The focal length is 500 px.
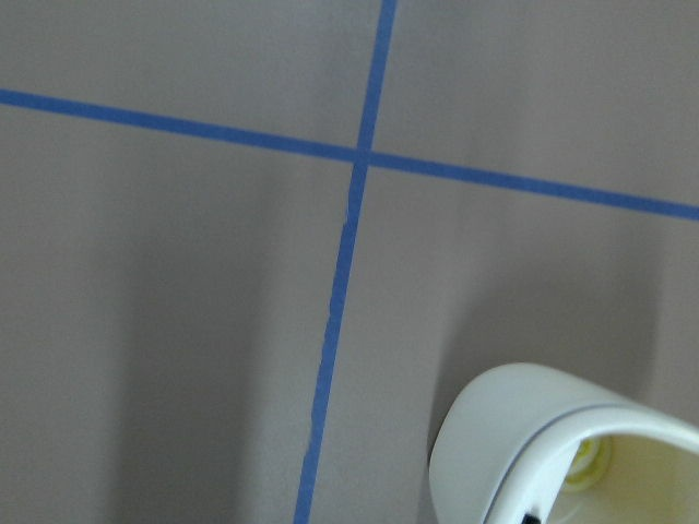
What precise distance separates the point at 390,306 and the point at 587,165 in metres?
0.17

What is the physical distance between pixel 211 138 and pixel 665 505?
0.36 m

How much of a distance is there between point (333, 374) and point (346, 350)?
0.02 metres

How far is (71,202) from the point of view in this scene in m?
0.33

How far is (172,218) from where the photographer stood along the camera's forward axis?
33.5cm

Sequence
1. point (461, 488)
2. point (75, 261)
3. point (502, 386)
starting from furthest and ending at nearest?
1. point (75, 261)
2. point (502, 386)
3. point (461, 488)

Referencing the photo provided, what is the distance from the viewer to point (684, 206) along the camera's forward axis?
350 millimetres

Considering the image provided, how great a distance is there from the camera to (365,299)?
0.34 m

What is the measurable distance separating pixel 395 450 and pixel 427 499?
0.133 feet

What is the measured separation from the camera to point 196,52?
0.34 m

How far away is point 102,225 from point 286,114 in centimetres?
14.3

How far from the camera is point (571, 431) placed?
8.42 inches

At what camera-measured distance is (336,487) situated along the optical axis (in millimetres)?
342

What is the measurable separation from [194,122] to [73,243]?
113 millimetres

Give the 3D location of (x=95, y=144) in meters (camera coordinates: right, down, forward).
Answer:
(-0.168, -0.076, 0.333)

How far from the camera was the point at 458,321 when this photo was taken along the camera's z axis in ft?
1.13

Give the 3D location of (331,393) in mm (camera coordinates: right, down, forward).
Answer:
(-13, 90, 342)

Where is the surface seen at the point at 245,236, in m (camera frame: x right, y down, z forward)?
(-0.071, -0.016, 0.337)

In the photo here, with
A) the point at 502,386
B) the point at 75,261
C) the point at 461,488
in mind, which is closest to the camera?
the point at 461,488

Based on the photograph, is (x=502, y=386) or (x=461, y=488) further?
(x=502, y=386)

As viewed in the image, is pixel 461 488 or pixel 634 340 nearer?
pixel 461 488

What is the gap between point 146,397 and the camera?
33.6 cm

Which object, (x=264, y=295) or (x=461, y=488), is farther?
(x=264, y=295)
